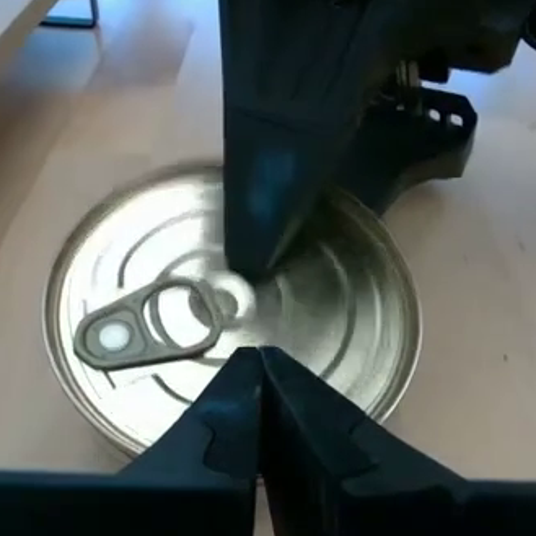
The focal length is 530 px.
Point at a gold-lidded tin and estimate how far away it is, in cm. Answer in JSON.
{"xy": [336, 310], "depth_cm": 12.3}
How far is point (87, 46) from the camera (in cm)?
27.8
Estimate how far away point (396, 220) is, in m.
0.196
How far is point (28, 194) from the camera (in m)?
0.199
